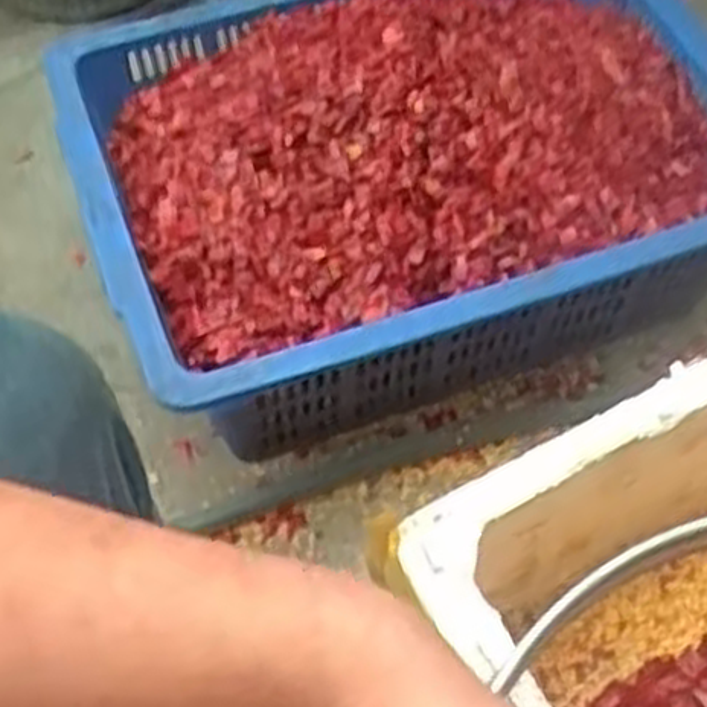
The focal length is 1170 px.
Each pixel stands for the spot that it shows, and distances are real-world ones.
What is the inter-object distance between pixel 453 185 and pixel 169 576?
0.577 meters

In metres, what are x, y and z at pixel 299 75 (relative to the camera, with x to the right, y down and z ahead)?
(-0.043, -0.220, 0.922)

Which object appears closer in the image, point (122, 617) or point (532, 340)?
point (122, 617)

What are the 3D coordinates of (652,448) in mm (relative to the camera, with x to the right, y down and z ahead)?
(176, 56, 681)

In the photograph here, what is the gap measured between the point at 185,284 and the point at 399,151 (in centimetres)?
19.2

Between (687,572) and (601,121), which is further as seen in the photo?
(601,121)

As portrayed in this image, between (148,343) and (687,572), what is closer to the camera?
(687,572)

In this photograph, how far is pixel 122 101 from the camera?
1035 millimetres

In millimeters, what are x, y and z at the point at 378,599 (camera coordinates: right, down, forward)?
(8, 75, 358)

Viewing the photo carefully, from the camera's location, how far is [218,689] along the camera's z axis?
0.329 metres

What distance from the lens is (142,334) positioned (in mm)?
857

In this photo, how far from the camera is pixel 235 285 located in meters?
0.888

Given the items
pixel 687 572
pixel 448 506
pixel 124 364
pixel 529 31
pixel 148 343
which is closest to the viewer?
pixel 448 506

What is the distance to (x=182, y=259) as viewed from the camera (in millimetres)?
902

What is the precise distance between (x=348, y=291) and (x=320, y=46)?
20.7 cm

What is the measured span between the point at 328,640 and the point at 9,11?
1112mm

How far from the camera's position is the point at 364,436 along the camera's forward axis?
99.9cm

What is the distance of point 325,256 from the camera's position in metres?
0.875

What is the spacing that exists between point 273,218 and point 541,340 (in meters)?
0.249

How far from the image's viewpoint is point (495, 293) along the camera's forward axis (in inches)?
32.94

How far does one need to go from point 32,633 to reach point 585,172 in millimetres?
660

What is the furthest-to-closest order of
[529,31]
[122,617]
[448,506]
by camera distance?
[529,31], [448,506], [122,617]

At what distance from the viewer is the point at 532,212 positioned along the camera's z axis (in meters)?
0.875
